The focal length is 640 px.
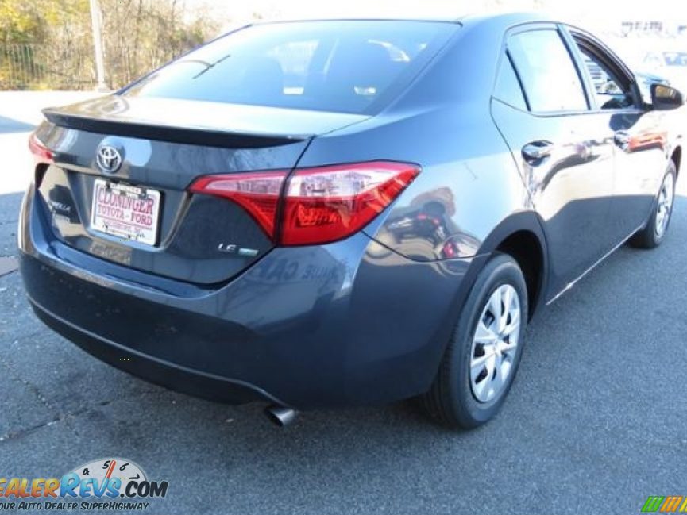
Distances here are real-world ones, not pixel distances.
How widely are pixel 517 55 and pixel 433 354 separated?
4.71ft

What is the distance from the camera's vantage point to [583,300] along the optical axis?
409 cm

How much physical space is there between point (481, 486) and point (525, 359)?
1.10m

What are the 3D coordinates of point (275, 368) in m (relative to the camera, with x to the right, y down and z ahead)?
(-0.20, 0.34, 1.95)

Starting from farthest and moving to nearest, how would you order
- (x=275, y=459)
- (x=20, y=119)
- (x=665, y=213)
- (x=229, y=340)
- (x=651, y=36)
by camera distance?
(x=651, y=36)
(x=20, y=119)
(x=665, y=213)
(x=275, y=459)
(x=229, y=340)

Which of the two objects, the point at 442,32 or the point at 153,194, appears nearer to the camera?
the point at 153,194

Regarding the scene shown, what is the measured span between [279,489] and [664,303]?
2.95 meters

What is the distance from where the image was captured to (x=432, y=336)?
2.17 metres

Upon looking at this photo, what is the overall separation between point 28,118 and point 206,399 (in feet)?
39.7

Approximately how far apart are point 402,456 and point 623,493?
79 centimetres

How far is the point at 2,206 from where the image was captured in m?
5.61

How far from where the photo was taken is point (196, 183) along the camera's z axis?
6.30 feet

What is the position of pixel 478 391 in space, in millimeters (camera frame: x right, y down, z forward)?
(539, 536, 2578)

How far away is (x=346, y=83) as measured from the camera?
2.46 m

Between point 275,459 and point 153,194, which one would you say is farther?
point 275,459

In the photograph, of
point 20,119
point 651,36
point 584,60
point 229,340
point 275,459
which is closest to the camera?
point 229,340

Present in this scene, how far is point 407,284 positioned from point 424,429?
34.6 inches

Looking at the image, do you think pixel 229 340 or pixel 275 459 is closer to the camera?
pixel 229 340

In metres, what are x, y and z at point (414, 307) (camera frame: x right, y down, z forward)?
(0.23, 0.16, 2.07)

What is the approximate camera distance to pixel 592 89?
11.3 ft

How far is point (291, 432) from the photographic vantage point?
2610 mm

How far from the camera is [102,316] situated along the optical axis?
7.07 ft

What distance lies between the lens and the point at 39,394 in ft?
9.12
